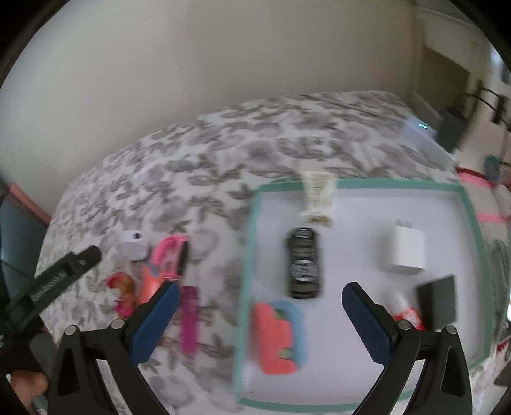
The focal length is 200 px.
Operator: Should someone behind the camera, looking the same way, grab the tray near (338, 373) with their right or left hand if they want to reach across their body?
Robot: left
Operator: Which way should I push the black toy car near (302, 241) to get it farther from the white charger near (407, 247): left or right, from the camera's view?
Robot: left
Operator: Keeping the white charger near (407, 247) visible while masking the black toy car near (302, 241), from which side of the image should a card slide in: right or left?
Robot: left
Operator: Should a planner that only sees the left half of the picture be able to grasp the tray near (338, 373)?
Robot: no
